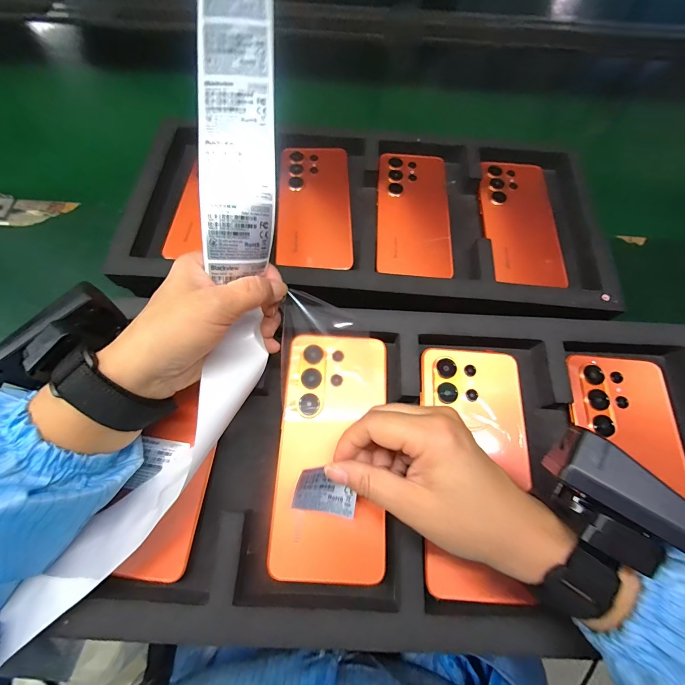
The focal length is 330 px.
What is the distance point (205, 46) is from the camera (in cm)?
20.1

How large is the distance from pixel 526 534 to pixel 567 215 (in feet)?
1.153

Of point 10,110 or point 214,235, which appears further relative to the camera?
point 10,110

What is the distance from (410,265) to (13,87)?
0.996m

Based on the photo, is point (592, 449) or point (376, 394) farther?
point (376, 394)

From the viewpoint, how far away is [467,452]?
0.581ft

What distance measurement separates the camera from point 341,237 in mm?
346

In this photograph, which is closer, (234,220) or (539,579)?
(539,579)

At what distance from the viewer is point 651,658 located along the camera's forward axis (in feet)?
0.491

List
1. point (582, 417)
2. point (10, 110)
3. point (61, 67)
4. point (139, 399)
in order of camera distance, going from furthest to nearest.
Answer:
point (61, 67), point (10, 110), point (582, 417), point (139, 399)

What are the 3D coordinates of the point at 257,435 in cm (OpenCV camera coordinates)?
(-6.6, 7.1, 25.6)

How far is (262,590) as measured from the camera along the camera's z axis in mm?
218

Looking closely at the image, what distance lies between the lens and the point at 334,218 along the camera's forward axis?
0.355 metres

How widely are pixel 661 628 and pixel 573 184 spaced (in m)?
0.389

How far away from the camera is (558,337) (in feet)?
0.873

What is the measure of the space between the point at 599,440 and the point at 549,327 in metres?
0.129

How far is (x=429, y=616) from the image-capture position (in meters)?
0.213

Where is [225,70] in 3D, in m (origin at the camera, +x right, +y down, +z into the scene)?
(-0.071, -0.165, 0.201)

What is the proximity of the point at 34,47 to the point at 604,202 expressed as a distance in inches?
87.05

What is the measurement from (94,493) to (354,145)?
405 millimetres

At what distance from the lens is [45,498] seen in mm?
166

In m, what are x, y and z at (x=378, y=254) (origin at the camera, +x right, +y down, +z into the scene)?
(0.036, -0.089, 0.335)

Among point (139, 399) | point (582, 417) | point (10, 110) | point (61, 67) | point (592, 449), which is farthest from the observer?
point (61, 67)
